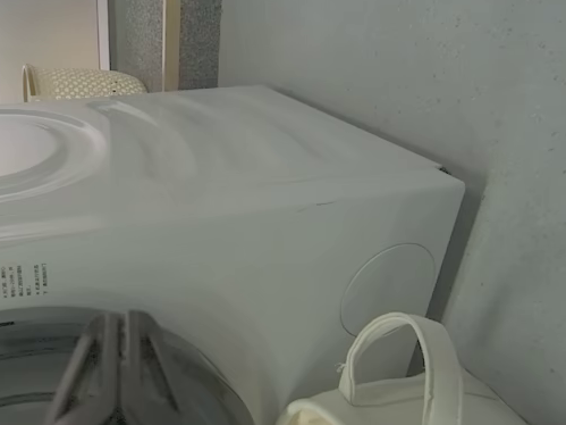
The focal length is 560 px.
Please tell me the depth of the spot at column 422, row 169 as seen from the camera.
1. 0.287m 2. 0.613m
2.
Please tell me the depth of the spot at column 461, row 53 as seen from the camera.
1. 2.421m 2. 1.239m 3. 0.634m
3.
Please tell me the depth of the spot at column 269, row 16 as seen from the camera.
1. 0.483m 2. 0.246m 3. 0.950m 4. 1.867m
3.
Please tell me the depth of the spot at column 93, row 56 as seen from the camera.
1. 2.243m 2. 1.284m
2.
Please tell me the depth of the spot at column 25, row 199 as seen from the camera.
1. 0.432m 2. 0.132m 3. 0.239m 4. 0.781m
1.
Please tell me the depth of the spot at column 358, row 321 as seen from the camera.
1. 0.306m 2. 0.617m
2.
